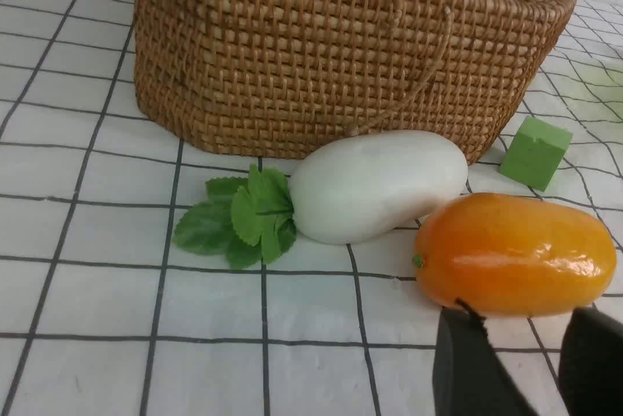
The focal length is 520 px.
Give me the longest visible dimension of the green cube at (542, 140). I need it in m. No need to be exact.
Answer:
0.05 m
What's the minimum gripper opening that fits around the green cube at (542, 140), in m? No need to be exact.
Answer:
0.03 m
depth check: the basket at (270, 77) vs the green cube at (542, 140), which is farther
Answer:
the green cube
